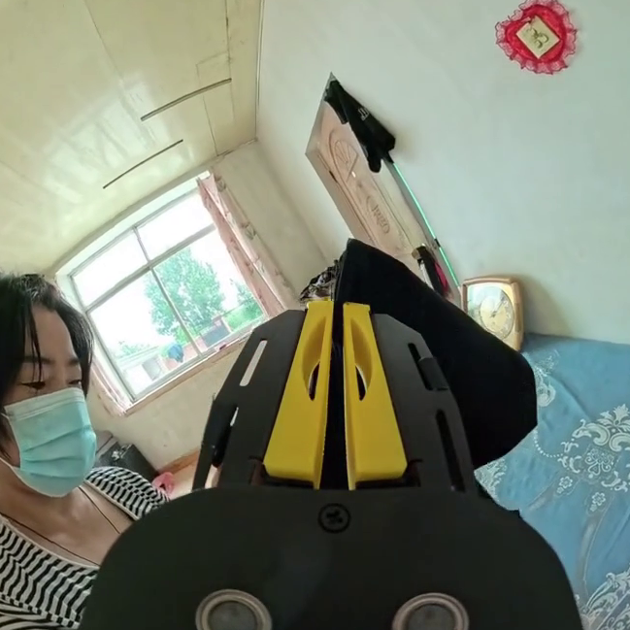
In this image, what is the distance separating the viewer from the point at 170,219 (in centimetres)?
292.1

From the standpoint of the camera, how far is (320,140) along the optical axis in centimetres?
160.1

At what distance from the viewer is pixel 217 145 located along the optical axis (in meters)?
2.40

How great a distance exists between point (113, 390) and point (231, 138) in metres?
3.13

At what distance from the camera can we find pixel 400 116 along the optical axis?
0.86m

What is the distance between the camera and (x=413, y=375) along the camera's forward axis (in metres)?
0.08

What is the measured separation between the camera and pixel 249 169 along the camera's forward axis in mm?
2645

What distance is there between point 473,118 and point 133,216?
3407 mm

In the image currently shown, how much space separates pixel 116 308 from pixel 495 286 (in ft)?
12.19

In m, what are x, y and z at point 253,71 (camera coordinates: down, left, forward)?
(-1.828, 0.503, 1.563)

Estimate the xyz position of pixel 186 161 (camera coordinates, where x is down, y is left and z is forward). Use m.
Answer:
(-1.564, 1.351, 2.420)

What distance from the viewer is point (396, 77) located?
0.74 m

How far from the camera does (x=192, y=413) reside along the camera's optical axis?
295.0 centimetres

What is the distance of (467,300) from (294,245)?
2.04 meters

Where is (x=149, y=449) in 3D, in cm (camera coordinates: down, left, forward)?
(169.6, 211.7, 290.9)

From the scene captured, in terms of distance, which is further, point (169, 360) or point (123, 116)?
point (169, 360)

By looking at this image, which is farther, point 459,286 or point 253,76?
point 253,76

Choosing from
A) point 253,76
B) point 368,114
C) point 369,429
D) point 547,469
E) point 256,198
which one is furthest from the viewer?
point 256,198

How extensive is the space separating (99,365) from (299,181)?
3061 millimetres

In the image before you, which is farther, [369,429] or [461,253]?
[461,253]

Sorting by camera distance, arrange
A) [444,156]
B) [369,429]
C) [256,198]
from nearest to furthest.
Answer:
1. [369,429]
2. [444,156]
3. [256,198]

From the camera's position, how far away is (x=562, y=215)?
52.2 cm

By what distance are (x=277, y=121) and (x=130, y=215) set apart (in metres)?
2.05
